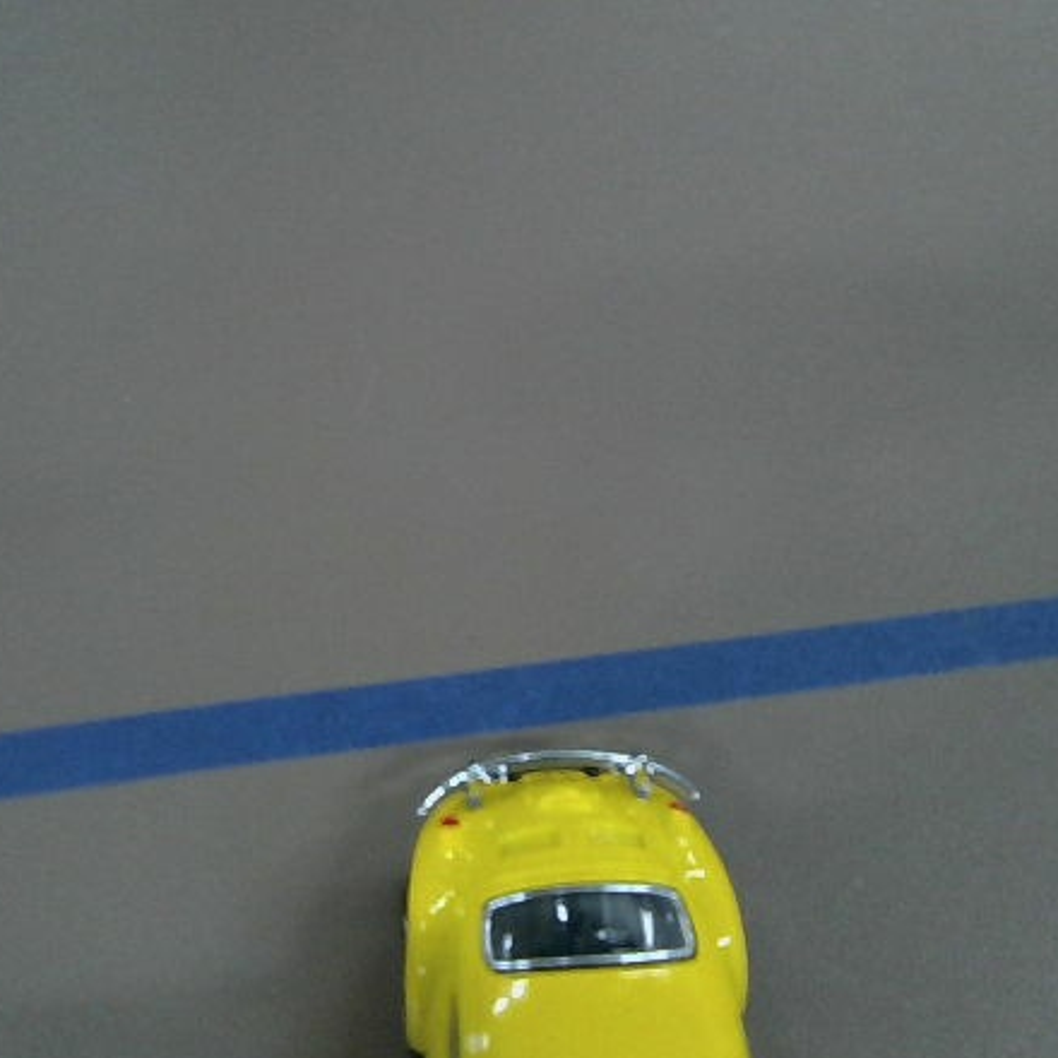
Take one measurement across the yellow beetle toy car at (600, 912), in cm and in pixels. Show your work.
Real size ~ 4.4 cm
Opposite edges: (407, 912), (739, 912)
Apparent size = 739 - 407 = 332 px
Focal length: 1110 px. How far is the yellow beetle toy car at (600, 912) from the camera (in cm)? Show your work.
Distance = focal length * real size / apparent size = 1110 * 4.4 / 332 = 14.7 cm
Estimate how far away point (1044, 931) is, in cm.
17.0
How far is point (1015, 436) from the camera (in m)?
0.197
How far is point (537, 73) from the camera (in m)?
0.220
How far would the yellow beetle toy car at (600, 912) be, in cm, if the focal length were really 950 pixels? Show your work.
Distance = focal length * real size / apparent size = 950 * 4.4 / 332 = 12.6 cm
